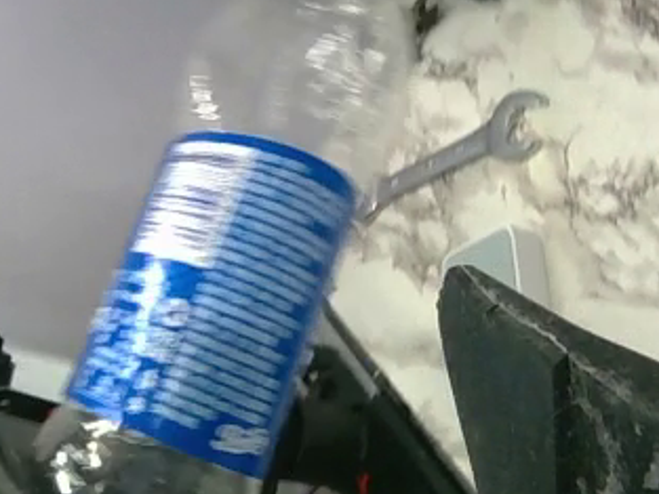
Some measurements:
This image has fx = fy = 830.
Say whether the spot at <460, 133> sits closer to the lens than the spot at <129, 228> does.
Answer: Yes.
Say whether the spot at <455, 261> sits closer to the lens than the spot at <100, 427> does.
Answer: No.
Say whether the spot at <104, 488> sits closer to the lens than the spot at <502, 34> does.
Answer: Yes.
